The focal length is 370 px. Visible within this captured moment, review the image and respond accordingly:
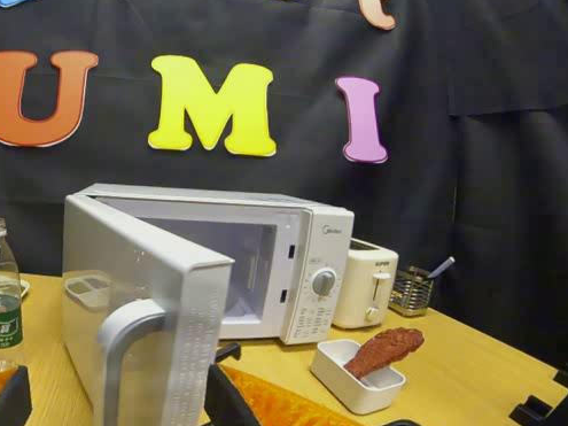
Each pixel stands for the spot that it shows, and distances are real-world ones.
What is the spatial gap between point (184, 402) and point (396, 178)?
1.04m

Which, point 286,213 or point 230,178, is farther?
point 230,178

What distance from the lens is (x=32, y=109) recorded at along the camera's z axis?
670 mm

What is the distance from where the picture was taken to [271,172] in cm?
94.1

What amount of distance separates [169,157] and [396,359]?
2.267 ft

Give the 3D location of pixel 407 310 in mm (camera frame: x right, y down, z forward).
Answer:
(286, 225, 745)

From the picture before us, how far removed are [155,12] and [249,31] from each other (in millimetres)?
267

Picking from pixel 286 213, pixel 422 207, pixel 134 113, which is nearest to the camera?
pixel 286 213

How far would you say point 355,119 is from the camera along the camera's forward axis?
1.03 m

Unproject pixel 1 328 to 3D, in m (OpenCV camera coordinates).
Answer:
(-0.267, 0.139, 0.267)

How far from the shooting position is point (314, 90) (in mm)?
998

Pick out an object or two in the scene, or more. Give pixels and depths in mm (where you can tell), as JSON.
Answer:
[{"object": "small white tray", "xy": [367, 397], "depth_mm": 362}, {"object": "toaster", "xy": [366, 284], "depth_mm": 636}, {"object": "microwave door", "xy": [144, 332]}, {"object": "microwave oven", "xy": [255, 257]}]

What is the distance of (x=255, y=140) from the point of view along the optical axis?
3.048 ft

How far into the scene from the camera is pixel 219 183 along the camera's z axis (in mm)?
888

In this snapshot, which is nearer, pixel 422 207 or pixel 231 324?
pixel 231 324

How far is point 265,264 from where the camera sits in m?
0.54

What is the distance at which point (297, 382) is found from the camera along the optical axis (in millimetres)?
436

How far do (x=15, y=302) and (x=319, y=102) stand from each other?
91.9cm
